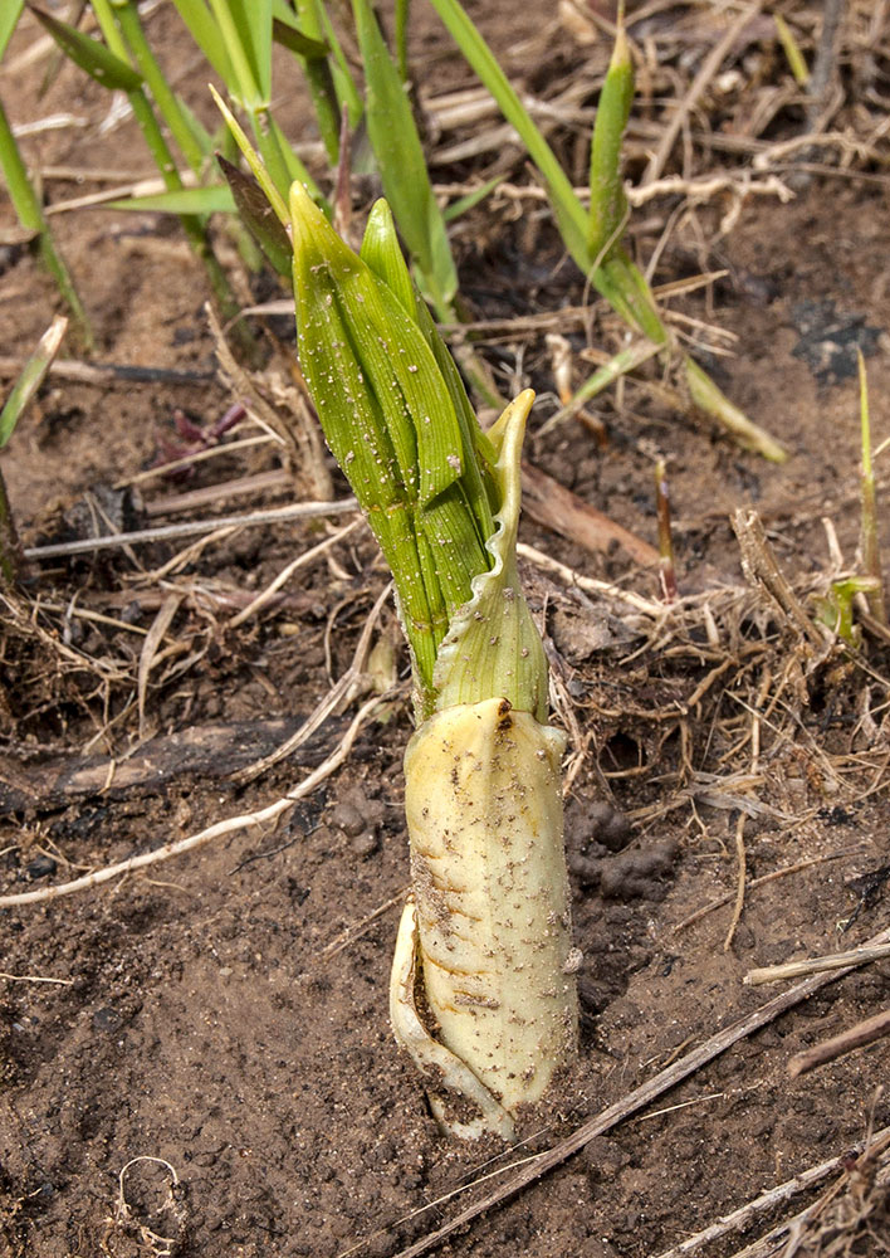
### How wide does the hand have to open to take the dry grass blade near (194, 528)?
Close to 3 mm.

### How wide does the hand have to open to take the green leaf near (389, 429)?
Close to 17 mm.

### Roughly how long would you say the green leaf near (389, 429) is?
Somewhere around 72 mm.

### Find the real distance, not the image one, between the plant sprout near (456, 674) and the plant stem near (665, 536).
My estimate is 110 mm.

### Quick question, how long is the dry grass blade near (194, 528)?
It's about 68 mm long.

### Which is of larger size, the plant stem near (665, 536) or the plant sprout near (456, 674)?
The plant sprout.

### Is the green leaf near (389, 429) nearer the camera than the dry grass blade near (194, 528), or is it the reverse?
I'd say the green leaf.

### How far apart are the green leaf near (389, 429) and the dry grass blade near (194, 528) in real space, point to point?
About 130 mm, straight-line.

